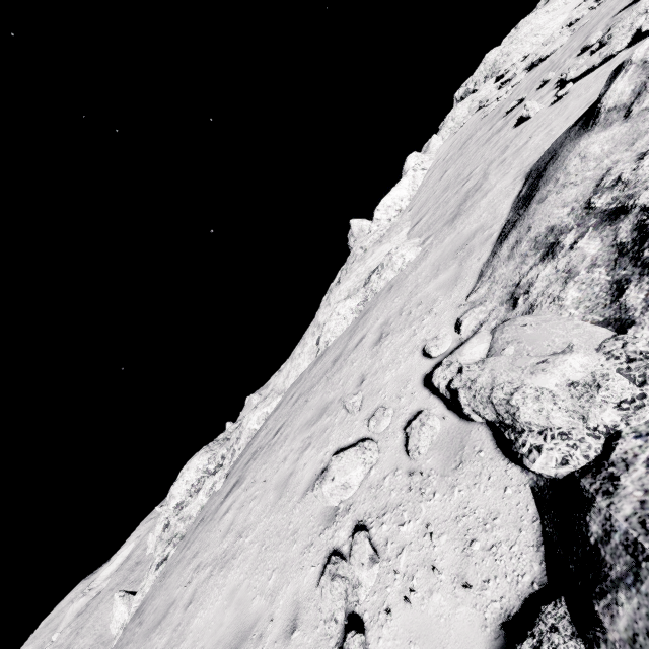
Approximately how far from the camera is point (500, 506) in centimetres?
328

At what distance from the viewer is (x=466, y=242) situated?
323 inches

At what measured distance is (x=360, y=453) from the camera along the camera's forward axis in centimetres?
492

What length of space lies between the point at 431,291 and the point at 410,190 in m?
17.2

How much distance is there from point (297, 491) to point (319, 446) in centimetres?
94

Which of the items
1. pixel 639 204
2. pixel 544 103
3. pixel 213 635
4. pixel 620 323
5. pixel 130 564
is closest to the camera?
pixel 620 323

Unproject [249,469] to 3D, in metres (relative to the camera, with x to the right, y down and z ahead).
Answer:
(-2.23, 4.33, 9.73)

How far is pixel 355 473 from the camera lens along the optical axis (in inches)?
188

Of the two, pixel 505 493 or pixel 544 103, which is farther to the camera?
pixel 544 103

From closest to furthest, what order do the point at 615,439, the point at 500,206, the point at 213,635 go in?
1. the point at 615,439
2. the point at 213,635
3. the point at 500,206

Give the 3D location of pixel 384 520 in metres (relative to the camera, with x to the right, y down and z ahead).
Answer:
(0.77, 2.52, 4.17)

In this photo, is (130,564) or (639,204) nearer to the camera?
(639,204)

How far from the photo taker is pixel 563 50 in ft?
56.7

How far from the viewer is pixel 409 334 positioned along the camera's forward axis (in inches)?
281

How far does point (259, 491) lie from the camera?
25.5 ft

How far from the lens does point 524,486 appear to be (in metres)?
3.24

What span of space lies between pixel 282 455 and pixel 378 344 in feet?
12.0

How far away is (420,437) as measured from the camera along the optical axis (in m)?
4.38

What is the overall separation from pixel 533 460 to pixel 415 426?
169 centimetres

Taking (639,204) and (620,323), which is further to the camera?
(639,204)

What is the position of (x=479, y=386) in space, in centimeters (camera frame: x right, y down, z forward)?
(184, 74, 385)

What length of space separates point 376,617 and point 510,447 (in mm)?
2294

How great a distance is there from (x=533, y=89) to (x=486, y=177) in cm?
908
